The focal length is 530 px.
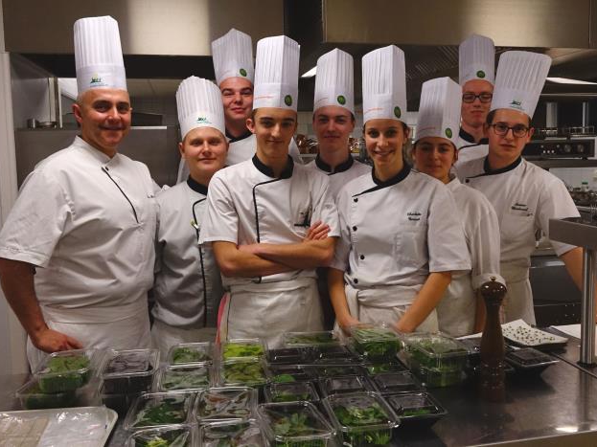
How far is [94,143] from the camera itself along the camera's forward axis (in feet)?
6.66

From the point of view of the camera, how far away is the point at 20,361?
275 cm

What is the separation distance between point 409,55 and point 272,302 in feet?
5.52

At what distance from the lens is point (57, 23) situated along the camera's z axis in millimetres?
2620

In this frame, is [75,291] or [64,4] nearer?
[75,291]

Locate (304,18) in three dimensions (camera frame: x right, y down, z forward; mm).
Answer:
(29, -1049, 2733)

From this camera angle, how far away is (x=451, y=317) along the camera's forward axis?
7.11 feet

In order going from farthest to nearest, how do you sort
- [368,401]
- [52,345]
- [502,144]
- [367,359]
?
[502,144], [52,345], [367,359], [368,401]

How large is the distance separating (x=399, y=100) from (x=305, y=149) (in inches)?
54.7

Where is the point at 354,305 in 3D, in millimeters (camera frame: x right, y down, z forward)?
(210, 312, 2020)

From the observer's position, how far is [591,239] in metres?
1.29

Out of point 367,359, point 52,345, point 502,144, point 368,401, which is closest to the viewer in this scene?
point 368,401

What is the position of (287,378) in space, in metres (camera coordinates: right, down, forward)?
(-0.02, 0.37, 1.26)

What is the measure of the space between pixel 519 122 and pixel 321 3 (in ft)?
3.50

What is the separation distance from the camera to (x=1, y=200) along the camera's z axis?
8.77 feet

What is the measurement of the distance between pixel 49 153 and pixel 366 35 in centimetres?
170

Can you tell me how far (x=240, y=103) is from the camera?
95.9 inches

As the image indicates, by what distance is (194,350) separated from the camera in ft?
4.68

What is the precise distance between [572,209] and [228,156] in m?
1.59

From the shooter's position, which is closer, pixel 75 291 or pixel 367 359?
pixel 367 359

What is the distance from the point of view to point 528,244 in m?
2.47

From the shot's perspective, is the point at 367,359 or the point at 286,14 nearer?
the point at 367,359

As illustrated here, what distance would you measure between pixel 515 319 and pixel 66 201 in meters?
1.97
